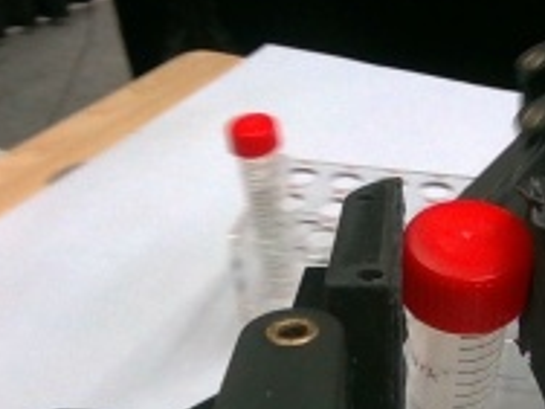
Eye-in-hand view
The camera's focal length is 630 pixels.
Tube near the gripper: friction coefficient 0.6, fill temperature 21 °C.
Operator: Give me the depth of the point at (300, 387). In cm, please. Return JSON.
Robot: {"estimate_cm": 6}
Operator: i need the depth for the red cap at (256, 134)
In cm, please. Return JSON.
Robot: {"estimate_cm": 27}
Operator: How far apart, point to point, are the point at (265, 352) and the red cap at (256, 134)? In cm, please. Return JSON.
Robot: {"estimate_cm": 20}
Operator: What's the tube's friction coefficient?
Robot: The friction coefficient of the tube near the gripper is 0.6.
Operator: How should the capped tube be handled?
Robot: Grip it gently around the body and keep it upright so that the cap and any contents stay secure.
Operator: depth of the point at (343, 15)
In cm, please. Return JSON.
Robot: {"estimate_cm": 130}
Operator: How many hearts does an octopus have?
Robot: Three hearts
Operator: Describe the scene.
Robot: A black gripper is in the foreground, with a clear, graduated tube at its jaws. Another similar tube stands at a clear rack with round holes, looking a bit blurry. The rack sits on a white surface with a light wooden edge, and the background is dark.
